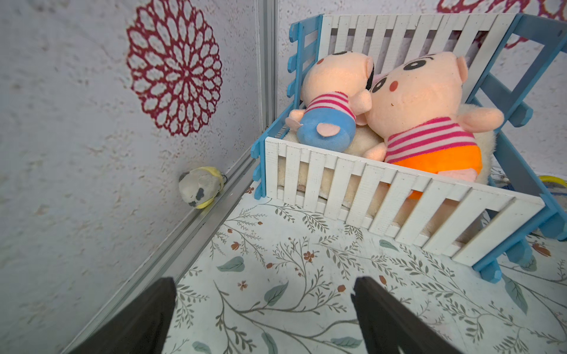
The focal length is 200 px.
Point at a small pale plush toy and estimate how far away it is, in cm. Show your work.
Position in the image: (200, 186)
Edges: (186, 202), (213, 167)
Apparent size = sqrt((213 - 186)^2 + (202 - 167)^2) = 44 px
True size: about 7.0 cm
Distance = focal length * true size / apparent size = 200 * 7.0 / 44 = 31.8 cm
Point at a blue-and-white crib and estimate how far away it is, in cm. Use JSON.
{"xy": [398, 196], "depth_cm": 22.9}
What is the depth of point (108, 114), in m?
0.22
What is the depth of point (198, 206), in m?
0.33
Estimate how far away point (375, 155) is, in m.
0.28
